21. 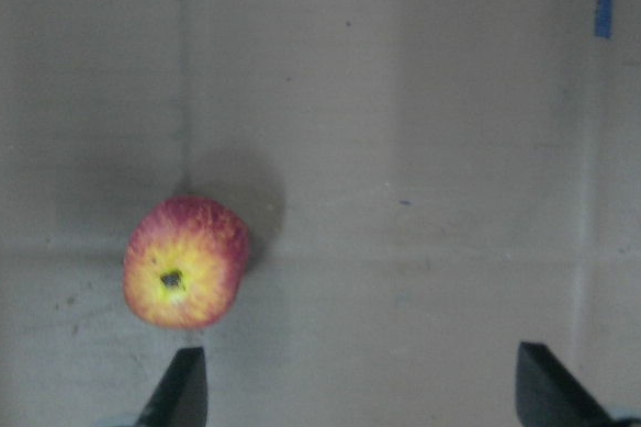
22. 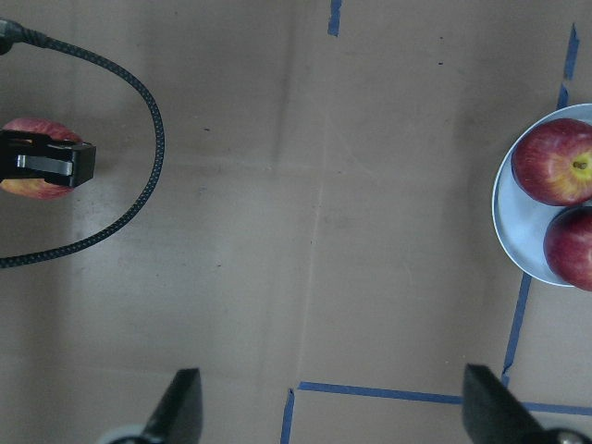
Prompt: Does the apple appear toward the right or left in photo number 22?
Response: right

